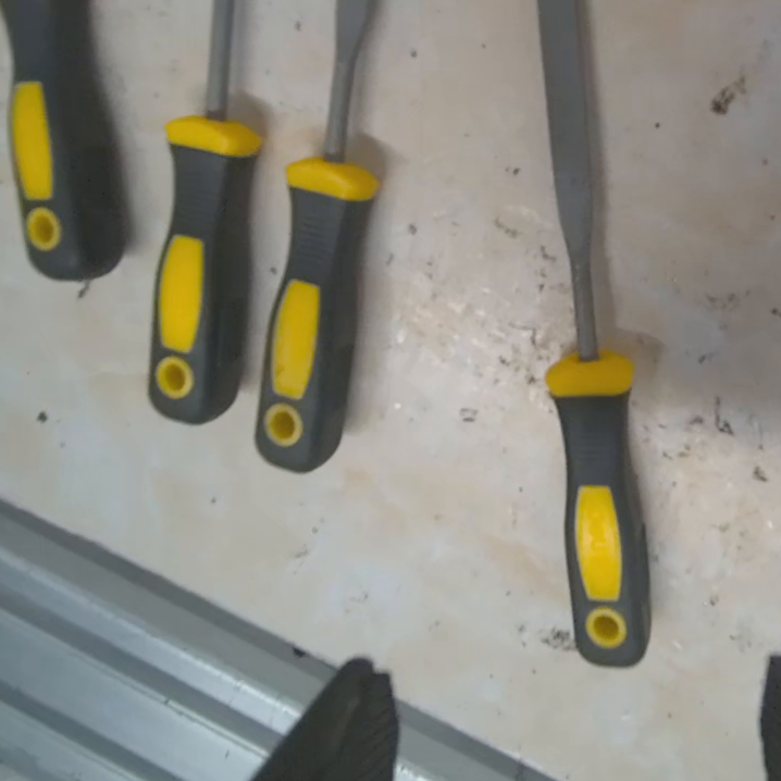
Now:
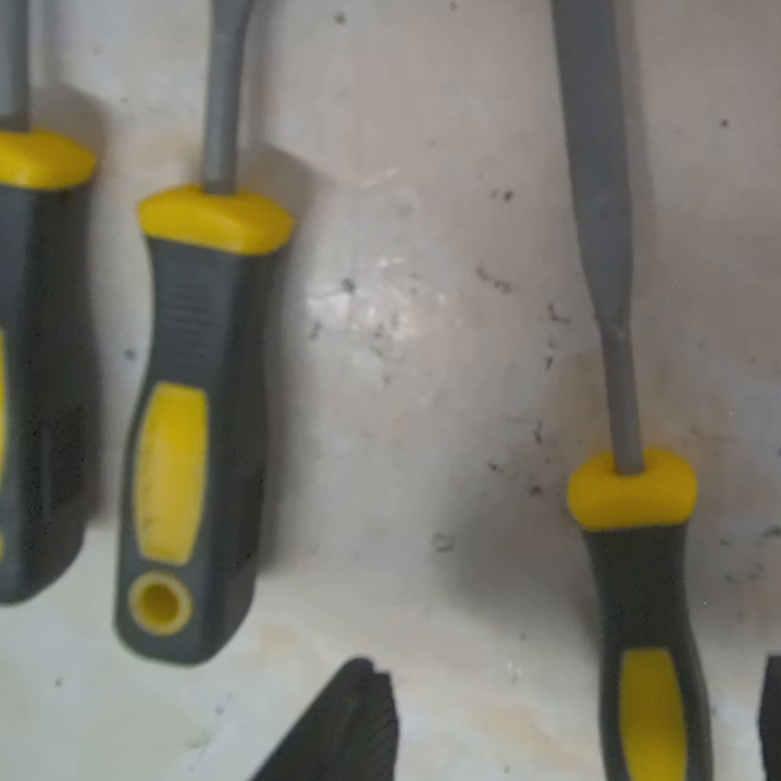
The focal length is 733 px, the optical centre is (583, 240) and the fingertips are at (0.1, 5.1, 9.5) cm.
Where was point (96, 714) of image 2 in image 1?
[234, 527]
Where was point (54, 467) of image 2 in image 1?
[226, 334]
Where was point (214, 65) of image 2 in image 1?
[335, 81]
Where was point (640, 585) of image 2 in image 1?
[589, 439]
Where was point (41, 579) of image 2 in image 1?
[213, 409]
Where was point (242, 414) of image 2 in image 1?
[340, 305]
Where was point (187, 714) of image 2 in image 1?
[293, 532]
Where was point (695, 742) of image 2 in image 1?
[630, 561]
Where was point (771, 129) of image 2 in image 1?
[689, 130]
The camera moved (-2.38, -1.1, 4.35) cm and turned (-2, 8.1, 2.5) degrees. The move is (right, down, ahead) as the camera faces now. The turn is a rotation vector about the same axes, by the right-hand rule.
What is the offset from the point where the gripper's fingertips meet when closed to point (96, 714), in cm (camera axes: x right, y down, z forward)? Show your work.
Match in image 1: (234, 527)
Lens distortion: small
With the camera's turn undone = (234, 527) rotated by (2, -8.1, -2.5) degrees = (117, 538)
Disparity in y = 538 - 714 = -176 px
Pixels from centre = 538 - 240 = 298 px
Depth = (focal length * move down - pixels from centre * move ahead) / disparity = (733 * (-1.1) - 298 * 4.35) / (-176) = (-806.3 - 1296.3) / (-176) = -2102.6 / (-176) = 11.9 cm
Right of the camera ≈ -7.9 cm
Down from the camera ≈ 7.1 cm
From the fingertips = (right, down, depth) - fingertips = (-7.9, 7.1, 11.9) - (0.1, 5.1, 9.5) = (-8.0, 2.0, 2.4) cm
Between the fingers? no
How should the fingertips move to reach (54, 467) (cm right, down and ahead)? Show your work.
Match in image 1: (226, 334)
Lens distortion: small
With the camera's turn undone = (226, 334) rotated by (2, -8.1, -2.5) degrees = (94, 334)
Disparity in y = 334 - 467 = -133 px
Pixels from centre = 334 - 240 = 94 px
Depth = (focal length * move down - pixels from centre * move ahead) / disparity = (733 * (-1.1) - 94 * 4.35) / (-133) = (-806.3 - 408.9) / (-133) = -1215.2 / (-133) = 9.1 cm
Right of the camera ≈ -6.5 cm
Down from the camera ≈ 2.6 cm
From the fingertips = (right, down, depth) - fingertips = (-6.5, 2.6, 9.1) - (0.1, 5.1, 9.5) = (-6.6, -2.5, -0.4) cm
Between the fingers? no
